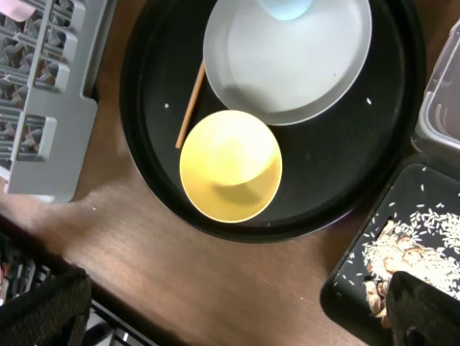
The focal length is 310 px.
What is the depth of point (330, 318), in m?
0.317
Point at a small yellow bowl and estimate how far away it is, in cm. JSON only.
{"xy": [232, 157], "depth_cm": 37.7}
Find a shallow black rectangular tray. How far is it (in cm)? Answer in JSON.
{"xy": [447, 181], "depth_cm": 30.5}
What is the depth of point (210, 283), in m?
0.401
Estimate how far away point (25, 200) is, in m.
0.529
